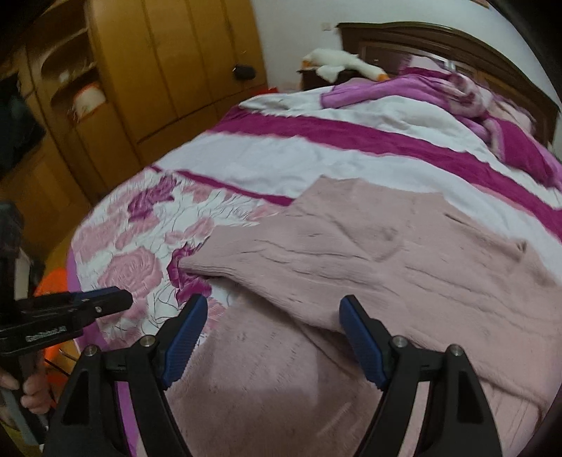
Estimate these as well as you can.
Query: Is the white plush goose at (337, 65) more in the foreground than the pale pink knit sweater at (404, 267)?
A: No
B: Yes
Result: A
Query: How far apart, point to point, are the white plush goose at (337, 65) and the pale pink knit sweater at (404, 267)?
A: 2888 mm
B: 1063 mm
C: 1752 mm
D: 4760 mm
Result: C
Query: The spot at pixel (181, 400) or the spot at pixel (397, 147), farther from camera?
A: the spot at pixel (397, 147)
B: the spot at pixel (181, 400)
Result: A
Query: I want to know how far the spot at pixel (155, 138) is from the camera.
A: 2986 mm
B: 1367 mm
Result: B
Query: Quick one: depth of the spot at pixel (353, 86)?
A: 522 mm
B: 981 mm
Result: A
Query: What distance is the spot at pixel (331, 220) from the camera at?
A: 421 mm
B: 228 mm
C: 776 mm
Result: B
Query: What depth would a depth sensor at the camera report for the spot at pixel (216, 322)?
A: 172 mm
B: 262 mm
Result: A
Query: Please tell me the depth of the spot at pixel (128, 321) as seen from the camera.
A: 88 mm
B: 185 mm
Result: B
